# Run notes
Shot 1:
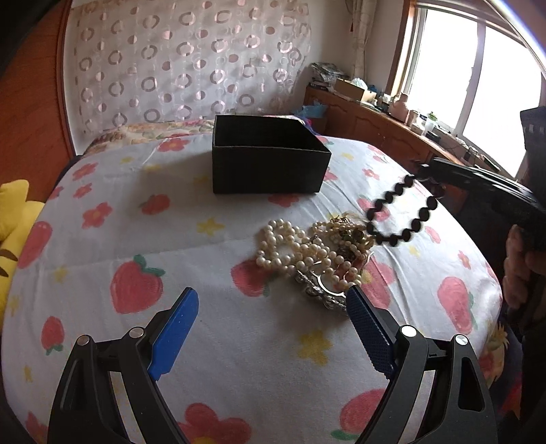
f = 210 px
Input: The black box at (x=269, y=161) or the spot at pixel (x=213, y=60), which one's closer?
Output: The black box at (x=269, y=161).
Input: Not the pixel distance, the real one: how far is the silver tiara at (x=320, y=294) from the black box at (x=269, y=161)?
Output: 13.7 cm.
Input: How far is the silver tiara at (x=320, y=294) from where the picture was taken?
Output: 14.1 cm.
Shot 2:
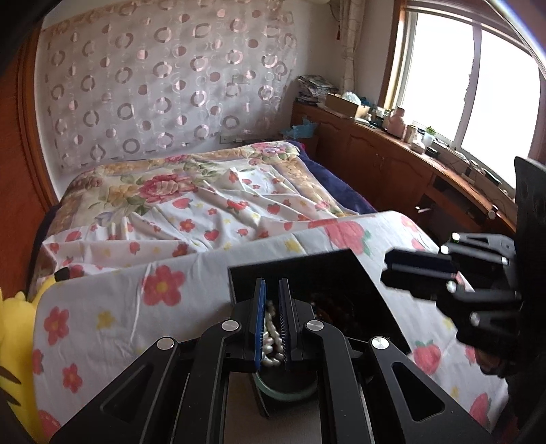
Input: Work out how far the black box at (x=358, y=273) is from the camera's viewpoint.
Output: 19.4 cm.
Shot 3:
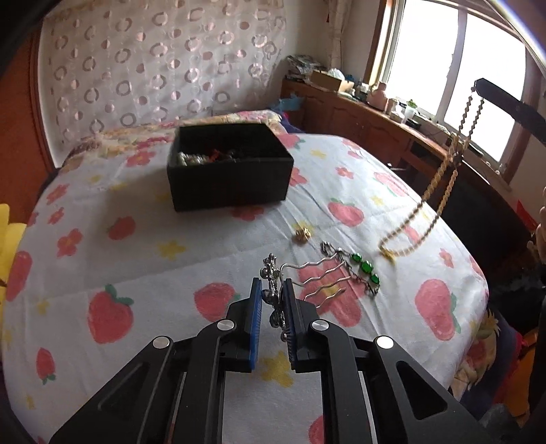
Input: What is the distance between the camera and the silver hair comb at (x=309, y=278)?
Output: 17.8 cm.
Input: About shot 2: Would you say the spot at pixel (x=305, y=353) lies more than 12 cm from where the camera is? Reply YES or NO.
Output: NO.
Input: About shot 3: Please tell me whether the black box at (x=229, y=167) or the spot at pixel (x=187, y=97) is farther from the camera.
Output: The spot at pixel (x=187, y=97).
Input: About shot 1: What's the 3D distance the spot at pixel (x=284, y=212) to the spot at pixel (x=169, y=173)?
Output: 15.9 cm.
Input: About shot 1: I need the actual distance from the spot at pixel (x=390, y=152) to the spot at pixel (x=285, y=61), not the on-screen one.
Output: 134.0 cm.
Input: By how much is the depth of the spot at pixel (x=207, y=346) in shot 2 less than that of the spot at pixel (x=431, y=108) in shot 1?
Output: 111.8 cm.
